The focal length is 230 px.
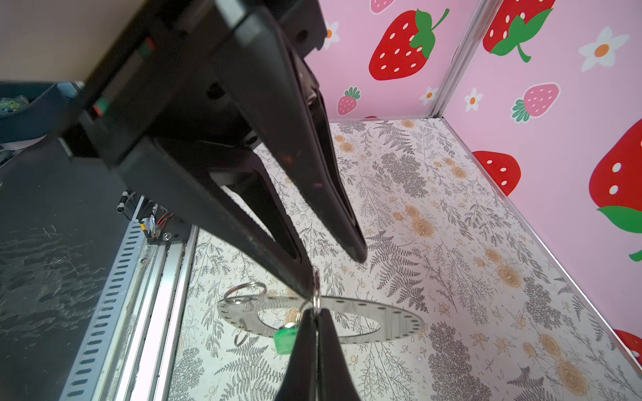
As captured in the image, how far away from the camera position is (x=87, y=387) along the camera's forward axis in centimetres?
30.4

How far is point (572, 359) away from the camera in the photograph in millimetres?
359

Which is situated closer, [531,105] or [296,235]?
[296,235]

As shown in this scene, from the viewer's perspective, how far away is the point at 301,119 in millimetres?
69

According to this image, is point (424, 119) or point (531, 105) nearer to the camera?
point (531, 105)

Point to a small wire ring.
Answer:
(316, 299)

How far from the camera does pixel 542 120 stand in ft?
1.620

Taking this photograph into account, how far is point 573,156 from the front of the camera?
17.61 inches

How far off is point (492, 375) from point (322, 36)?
480 mm

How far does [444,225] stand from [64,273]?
731mm

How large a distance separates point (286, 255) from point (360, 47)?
26.28 inches

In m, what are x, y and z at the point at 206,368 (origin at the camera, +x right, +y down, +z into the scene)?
(-0.161, 0.235, 0.326)

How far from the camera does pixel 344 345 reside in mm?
351

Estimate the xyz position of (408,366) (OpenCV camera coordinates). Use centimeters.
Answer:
(13.9, 24.4, 34.0)

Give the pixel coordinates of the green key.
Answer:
(287,338)

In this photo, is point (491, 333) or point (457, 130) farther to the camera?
point (457, 130)

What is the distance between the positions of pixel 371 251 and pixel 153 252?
0.415 metres

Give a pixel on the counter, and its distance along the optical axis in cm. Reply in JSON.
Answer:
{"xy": [451, 250], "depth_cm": 46.3}

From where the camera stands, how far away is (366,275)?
420 mm

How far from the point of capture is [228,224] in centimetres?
8.1
